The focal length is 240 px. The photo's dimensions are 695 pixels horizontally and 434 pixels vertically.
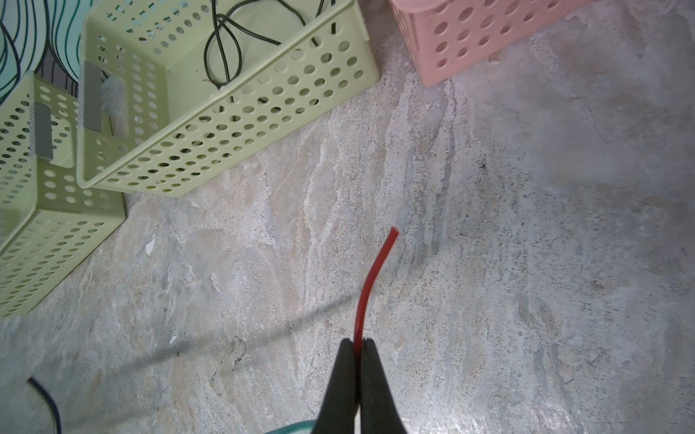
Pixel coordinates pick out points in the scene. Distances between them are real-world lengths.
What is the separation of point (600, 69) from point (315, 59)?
192 mm

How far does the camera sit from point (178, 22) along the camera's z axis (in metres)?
0.297

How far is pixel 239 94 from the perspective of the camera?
180 mm

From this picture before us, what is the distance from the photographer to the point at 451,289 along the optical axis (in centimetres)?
17.5

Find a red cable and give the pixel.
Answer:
(370,277)

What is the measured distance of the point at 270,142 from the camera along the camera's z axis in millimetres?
247

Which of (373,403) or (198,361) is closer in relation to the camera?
(373,403)

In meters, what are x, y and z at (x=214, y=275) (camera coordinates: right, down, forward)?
(-0.150, 0.061, 0.257)

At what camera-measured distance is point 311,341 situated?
0.680 feet

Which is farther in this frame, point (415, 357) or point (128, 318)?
point (128, 318)

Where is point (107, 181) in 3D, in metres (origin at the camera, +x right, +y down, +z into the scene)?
(-0.227, -0.028, 0.222)

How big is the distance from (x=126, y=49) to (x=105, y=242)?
238 mm

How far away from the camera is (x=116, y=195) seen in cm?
32.4

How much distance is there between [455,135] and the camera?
0.190 metres

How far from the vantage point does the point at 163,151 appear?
0.209 meters

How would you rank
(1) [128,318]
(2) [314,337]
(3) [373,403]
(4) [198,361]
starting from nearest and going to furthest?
(3) [373,403], (2) [314,337], (4) [198,361], (1) [128,318]

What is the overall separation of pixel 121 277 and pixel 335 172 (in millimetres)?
318

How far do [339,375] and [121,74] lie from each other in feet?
1.274
